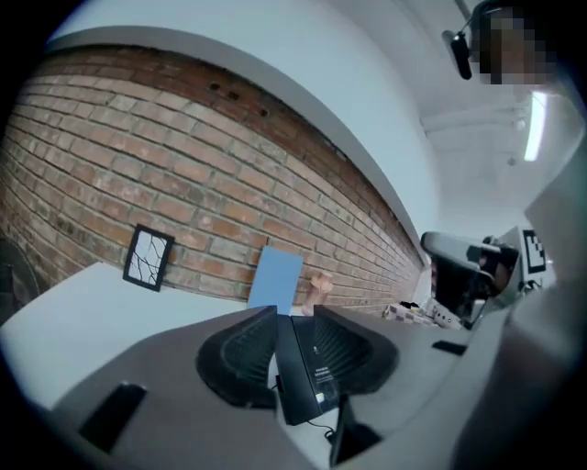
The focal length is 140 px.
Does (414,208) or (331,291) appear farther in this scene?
(414,208)

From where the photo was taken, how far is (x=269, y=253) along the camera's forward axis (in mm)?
432

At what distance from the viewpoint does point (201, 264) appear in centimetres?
34.7

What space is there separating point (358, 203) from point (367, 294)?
24.39 inches

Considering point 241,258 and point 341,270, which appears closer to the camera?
point 241,258

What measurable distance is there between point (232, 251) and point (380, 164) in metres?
0.663

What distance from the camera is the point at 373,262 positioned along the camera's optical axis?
816 millimetres

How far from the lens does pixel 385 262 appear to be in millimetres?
913

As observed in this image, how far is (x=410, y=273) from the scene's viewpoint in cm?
134.9

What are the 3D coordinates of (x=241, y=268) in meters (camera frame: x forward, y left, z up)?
(0.410, 0.166, -0.104)

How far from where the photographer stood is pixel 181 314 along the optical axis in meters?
0.264

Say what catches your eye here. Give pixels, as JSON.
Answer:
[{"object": "telephone", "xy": [308, 367]}]

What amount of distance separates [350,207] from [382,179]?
20.5cm

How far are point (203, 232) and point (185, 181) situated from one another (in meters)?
0.149

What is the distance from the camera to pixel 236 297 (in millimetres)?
409

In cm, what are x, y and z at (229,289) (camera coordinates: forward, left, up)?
(39.7, 20.5, -17.1)

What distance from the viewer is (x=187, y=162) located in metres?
0.292

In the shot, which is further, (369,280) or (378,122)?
(369,280)
